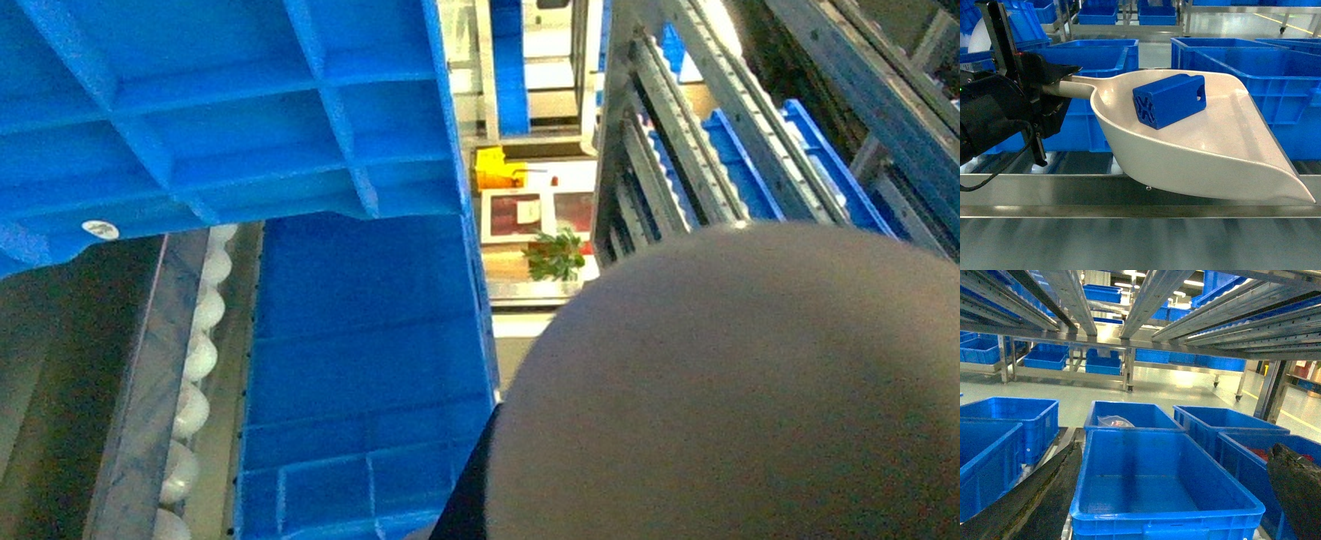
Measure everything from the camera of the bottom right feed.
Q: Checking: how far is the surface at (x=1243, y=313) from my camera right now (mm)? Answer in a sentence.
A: The surface at (x=1243, y=313) sits 438 mm from the camera.
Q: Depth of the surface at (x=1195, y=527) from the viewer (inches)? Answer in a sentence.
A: The distance from the camera to the surface at (x=1195, y=527) is 13.8 in.
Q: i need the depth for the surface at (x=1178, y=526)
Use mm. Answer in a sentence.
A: In camera coordinates, the surface at (x=1178, y=526) has a depth of 348 mm.
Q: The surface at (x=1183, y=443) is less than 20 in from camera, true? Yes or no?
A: no
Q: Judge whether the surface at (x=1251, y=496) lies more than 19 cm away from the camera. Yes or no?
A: yes
